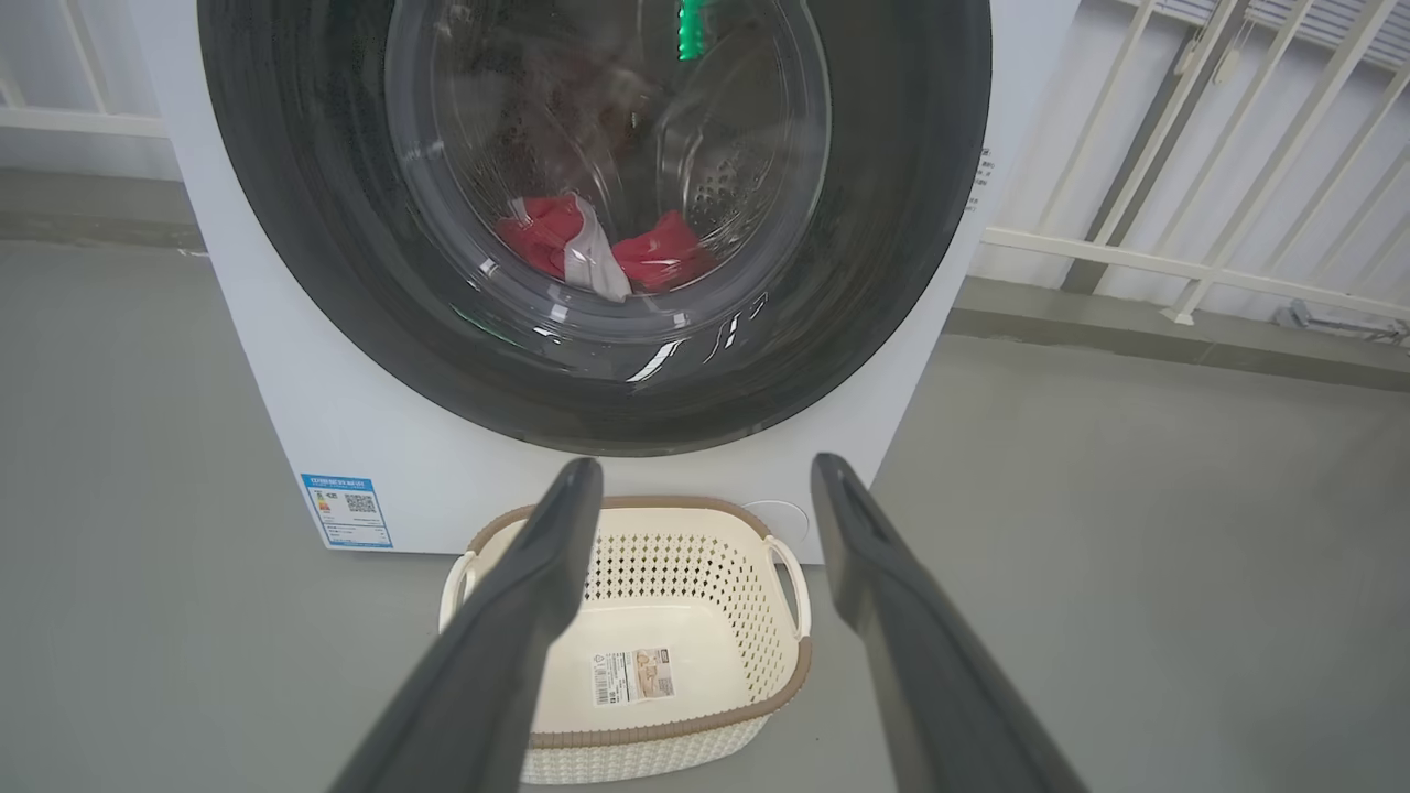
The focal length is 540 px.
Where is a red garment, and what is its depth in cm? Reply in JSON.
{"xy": [663, 260], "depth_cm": 49.2}
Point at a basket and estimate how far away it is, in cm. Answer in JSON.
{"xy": [678, 662], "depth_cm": 54.6}
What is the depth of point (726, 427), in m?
0.44
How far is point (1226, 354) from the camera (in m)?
1.23
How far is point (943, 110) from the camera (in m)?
0.32
